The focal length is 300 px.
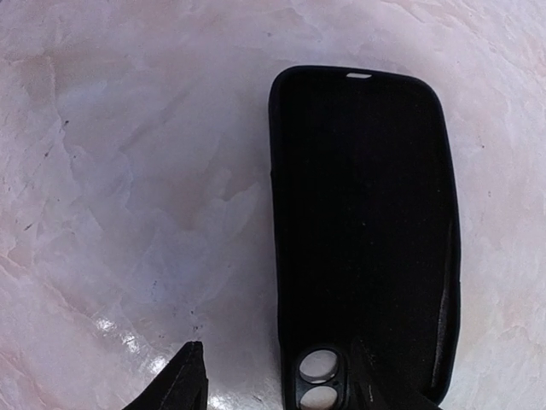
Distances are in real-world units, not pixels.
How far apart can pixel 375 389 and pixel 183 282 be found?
0.246ft

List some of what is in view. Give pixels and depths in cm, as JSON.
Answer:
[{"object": "black phone case", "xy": [363, 213], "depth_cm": 10.9}]

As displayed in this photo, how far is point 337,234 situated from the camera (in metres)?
0.108

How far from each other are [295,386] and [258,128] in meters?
0.104

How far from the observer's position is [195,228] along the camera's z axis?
0.108 metres

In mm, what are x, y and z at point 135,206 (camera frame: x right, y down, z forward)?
(-52, 0, 106)

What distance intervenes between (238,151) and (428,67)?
0.104 m

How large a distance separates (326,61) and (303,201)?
6.3 cm

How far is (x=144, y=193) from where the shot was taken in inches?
4.19

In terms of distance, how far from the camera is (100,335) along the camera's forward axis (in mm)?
100

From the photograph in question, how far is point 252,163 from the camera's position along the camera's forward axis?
0.112m

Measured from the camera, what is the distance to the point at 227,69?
11.4 centimetres

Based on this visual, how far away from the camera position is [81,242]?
0.333ft

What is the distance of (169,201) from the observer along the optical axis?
107mm

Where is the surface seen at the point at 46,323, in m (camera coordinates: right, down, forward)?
(-0.097, 0.050, 0.096)
